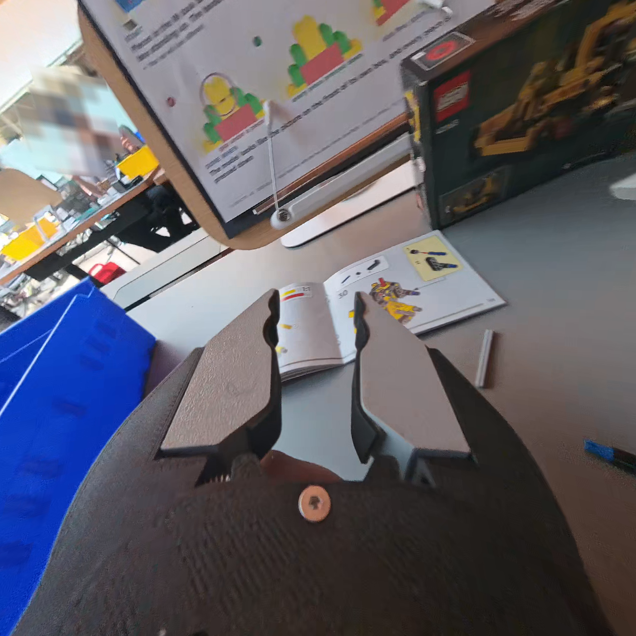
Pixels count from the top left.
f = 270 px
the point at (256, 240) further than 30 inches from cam No
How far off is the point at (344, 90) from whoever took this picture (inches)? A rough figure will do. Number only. 9
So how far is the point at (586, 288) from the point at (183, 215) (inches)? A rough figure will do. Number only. 108
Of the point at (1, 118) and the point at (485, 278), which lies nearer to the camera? point at (485, 278)
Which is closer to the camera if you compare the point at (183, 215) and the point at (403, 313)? point at (403, 313)
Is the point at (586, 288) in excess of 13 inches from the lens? No
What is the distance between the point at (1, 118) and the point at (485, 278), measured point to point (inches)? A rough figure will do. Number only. 300
